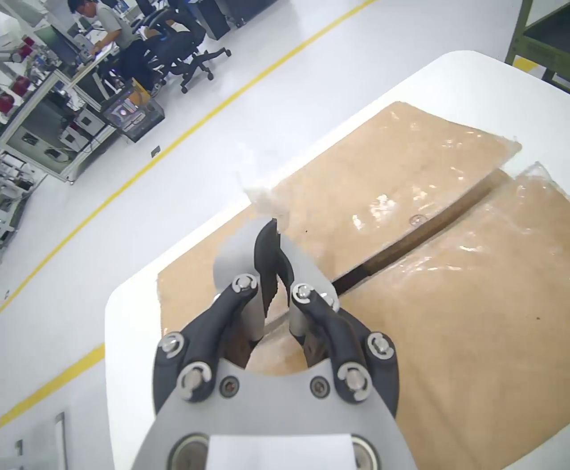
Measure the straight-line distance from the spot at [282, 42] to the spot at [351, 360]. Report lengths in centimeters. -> Estimated: 264.7 cm.
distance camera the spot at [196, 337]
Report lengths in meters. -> Looks like 0.075 m.
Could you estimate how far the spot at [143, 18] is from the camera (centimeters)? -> The camera is 208.4 cm from the spot at [143, 18].
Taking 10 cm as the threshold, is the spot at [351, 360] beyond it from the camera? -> Nope
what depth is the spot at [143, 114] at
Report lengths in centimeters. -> Its depth is about 217.5 cm.
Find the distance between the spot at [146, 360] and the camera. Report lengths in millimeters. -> The depth is 398 mm.
